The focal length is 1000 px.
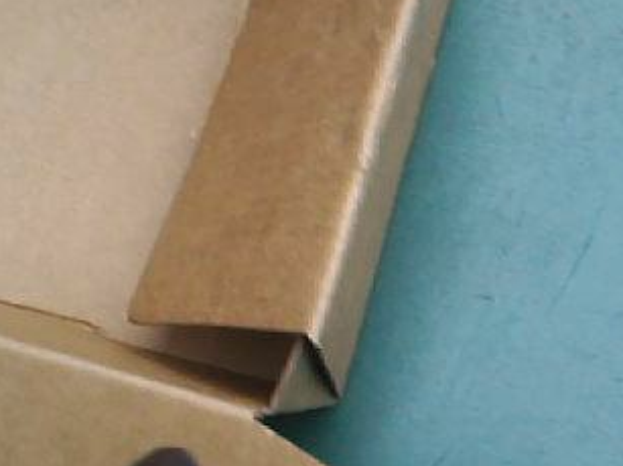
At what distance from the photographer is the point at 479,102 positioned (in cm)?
33.7

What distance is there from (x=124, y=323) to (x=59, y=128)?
2.77 inches

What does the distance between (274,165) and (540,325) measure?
111mm

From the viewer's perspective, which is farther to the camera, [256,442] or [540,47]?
[540,47]

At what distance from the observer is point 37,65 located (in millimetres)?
352

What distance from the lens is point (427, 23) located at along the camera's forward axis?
264 mm

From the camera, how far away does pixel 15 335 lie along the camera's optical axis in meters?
0.220

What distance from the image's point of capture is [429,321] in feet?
1.036

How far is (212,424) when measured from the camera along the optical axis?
0.669 ft

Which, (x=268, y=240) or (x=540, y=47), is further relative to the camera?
(x=540, y=47)

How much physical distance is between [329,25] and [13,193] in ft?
0.438

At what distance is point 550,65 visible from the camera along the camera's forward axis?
1.110 ft

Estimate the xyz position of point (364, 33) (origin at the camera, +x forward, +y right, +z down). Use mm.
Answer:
(243, 13, -48)

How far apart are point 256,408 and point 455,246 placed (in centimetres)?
13.3

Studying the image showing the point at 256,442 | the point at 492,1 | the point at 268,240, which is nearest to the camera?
the point at 256,442

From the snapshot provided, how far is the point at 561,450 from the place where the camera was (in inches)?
11.79

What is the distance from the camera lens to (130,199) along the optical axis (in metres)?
0.336

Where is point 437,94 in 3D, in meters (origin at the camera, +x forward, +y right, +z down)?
(0.339, 0.043, -0.047)

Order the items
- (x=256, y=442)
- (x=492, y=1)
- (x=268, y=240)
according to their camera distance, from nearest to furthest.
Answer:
(x=256, y=442), (x=268, y=240), (x=492, y=1)

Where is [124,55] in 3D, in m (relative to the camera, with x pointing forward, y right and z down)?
(0.352, -0.062, -0.060)

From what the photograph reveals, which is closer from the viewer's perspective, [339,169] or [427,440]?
[339,169]

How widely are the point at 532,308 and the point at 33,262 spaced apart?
0.521 ft

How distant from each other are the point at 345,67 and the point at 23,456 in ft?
0.368
